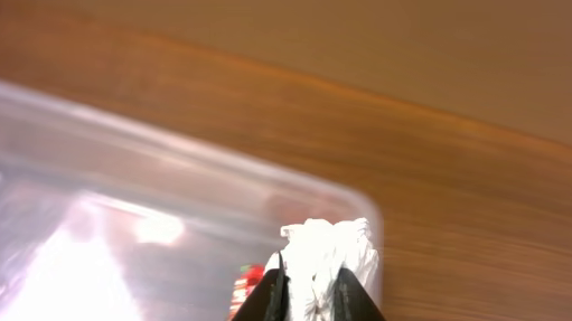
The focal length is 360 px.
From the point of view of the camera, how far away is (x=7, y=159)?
0.30 metres

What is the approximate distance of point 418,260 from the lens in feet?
1.00

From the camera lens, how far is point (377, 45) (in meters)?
0.34

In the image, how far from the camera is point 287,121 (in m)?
0.37

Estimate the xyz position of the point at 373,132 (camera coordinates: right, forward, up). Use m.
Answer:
(0.092, 0.374, 0.029)

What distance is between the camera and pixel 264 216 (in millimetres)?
305

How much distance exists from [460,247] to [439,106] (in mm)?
159

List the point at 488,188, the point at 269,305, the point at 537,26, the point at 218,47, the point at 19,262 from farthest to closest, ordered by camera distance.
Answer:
the point at 218,47
the point at 488,188
the point at 537,26
the point at 19,262
the point at 269,305

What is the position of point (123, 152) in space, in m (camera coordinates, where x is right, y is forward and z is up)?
(-0.139, 0.322, 0.007)

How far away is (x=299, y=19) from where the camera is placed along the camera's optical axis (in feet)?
1.11

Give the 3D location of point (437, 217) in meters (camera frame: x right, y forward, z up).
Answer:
(0.142, 0.330, -0.054)

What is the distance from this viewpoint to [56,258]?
270 mm

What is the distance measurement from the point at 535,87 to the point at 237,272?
335 mm

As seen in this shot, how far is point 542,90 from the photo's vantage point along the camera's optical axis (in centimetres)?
34.6

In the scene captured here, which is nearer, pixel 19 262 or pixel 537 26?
pixel 19 262

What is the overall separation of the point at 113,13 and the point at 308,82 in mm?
209

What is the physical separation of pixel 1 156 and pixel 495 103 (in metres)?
0.46

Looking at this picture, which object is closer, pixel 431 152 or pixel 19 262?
pixel 19 262

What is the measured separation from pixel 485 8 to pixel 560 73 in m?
0.11

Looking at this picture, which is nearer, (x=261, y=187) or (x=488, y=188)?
(x=261, y=187)

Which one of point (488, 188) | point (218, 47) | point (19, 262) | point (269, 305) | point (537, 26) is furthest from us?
point (218, 47)

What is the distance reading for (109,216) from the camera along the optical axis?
288 millimetres

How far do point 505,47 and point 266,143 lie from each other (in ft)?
0.78
